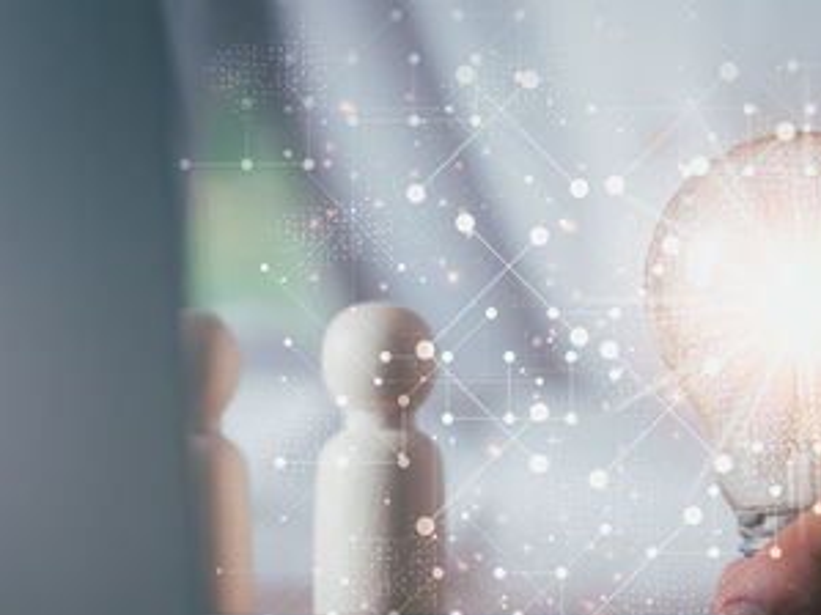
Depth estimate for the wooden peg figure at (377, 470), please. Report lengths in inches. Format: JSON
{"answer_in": 13.2}
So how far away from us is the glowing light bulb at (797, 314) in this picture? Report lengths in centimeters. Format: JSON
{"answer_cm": 40.9}
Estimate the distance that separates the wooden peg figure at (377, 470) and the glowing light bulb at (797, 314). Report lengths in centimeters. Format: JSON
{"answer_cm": 11.6}
